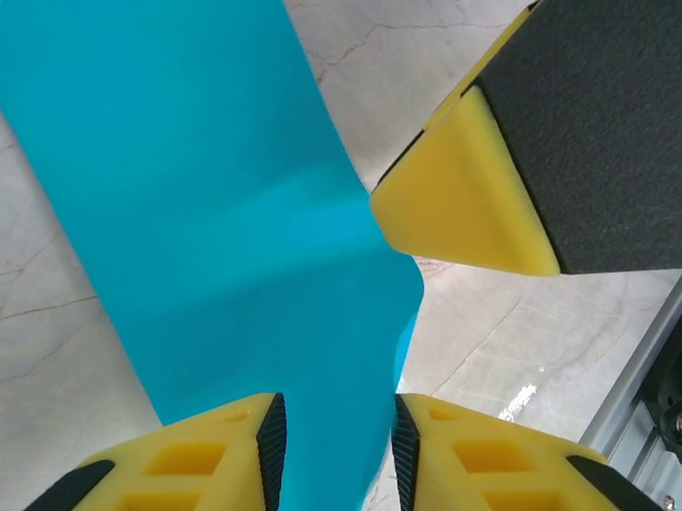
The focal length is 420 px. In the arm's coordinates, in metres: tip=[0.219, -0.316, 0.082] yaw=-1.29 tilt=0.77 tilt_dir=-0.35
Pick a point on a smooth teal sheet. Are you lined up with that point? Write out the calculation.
Smooth teal sheet: at (168, 121)
Going straight down, the gripper lands at: (247, 378)
Gap right in the picture ≈ -0.031 m
Gap up in the picture ≈ 0.088 m
Picture right, in the arm's axes = (cos(yaw), sin(yaw)) = (cos(-1.29), sin(-1.29)) = (0.277, -0.961)
Picture up, in the arm's axes = (-sin(yaw), cos(yaw)) = (0.961, 0.277)
Move = gap right · picture right + gap up · picture up = -0.031 · (0.277, -0.961) + 0.088 · (0.961, 0.277) = (0.076, 0.054) m
Target = tip + move = (0.219, -0.316) + (0.076, 0.054) = (0.295, -0.262) m
Distance to move = √(0.076² + 0.054²) = 0.093 m
Lined up (within 0.02 m)? 0.093 ≥ 0.02, so no
